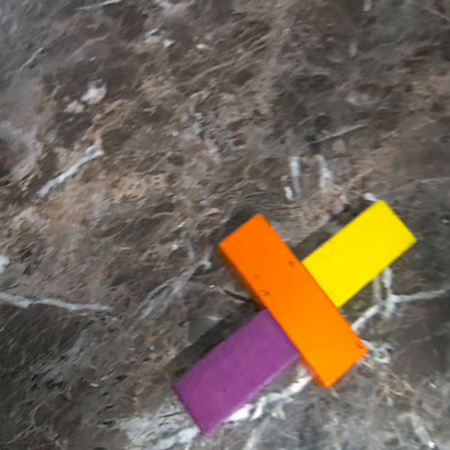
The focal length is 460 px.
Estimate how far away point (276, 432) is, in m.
0.230
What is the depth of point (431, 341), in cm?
25.3
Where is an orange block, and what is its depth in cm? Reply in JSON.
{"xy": [292, 299], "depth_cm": 23.6}
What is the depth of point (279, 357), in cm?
22.7
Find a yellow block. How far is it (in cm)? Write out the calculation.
Pixel: (359, 254)
Edge pixels: (320, 285), (399, 218)
Apparent size = √((399 − 320)² + (285 − 218)²) = 104 px
Actual size ≈ 5.9 cm
Depth = focal length × actual size / apparent size = 460 × 5.9 / 104 = 26.1 cm
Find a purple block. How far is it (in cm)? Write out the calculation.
Pixel: (235, 370)
Edge pixels: (188, 412), (284, 331)
Apparent size = √((284 − 188)² + (412 − 331)²) = 126 px
Actual size ≈ 5.9 cm
Depth = focal length × actual size / apparent size = 460 × 5.9 / 126 = 21.5 cm
